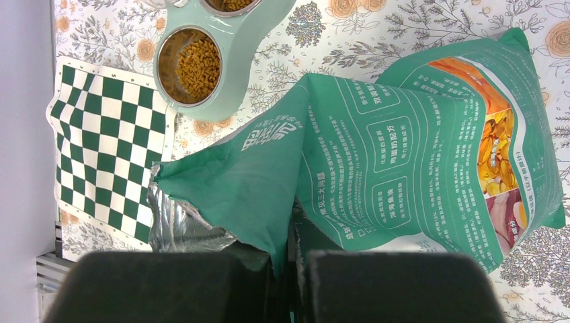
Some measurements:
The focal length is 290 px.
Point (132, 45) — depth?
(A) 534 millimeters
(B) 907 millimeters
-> A
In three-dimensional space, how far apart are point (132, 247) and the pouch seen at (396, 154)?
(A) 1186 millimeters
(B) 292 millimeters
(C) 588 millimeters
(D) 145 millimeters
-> C
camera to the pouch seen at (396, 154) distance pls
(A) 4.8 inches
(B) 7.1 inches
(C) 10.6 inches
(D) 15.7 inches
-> B
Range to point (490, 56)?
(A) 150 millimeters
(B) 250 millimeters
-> B
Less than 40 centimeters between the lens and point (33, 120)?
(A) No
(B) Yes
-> A
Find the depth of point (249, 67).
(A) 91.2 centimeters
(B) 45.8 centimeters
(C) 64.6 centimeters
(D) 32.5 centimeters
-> B
